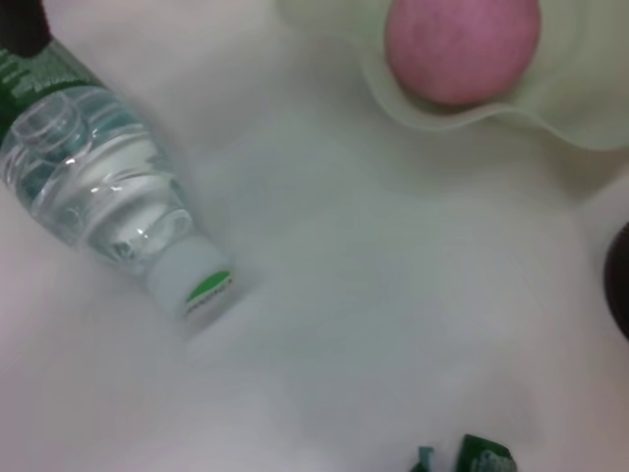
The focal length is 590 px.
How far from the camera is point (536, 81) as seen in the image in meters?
0.285

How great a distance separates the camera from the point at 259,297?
254 mm

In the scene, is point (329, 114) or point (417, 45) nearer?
point (417, 45)

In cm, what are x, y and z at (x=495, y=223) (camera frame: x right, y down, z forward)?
(7.6, -0.6, 26.1)

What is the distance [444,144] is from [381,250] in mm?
61

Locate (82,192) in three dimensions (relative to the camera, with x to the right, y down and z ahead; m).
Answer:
(-0.090, -0.017, 0.226)

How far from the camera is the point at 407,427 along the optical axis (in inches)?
9.04

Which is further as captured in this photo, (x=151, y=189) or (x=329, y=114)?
(x=329, y=114)

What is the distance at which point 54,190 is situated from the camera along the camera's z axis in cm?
22.8

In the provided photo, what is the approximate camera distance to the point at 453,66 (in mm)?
243

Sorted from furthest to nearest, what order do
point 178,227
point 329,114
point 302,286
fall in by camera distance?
point 329,114 → point 302,286 → point 178,227

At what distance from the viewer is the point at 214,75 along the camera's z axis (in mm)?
303

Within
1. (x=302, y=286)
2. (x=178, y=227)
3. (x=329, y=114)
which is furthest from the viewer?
(x=329, y=114)

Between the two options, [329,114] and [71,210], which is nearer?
[71,210]

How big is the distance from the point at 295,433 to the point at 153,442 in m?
0.055

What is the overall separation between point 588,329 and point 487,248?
0.050 m

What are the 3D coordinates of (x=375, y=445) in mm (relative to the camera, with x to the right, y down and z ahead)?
(21, 79, 228)

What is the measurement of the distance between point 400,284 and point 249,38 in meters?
0.154

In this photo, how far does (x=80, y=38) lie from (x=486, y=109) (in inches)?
8.51

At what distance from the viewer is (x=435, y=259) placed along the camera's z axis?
0.256 m

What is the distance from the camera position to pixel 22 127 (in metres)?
0.230

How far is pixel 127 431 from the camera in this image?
0.774ft
